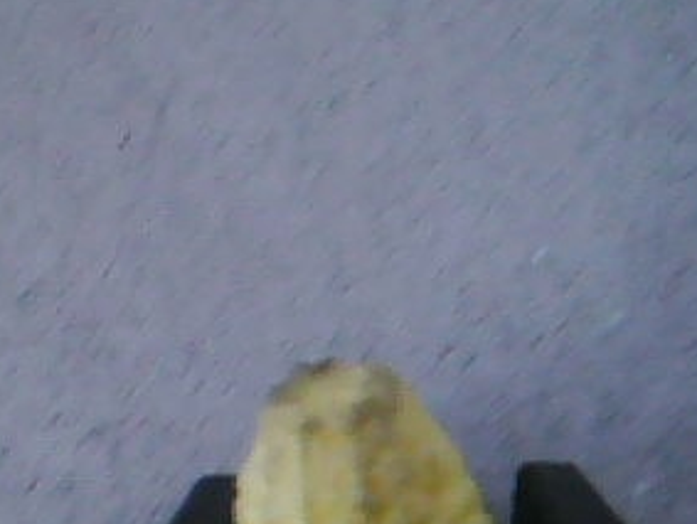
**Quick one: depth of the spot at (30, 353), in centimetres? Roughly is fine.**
45 centimetres.

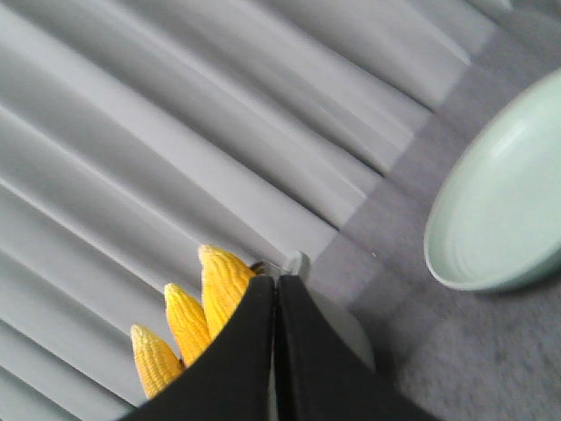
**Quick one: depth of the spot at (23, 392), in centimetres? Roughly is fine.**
104 centimetres.

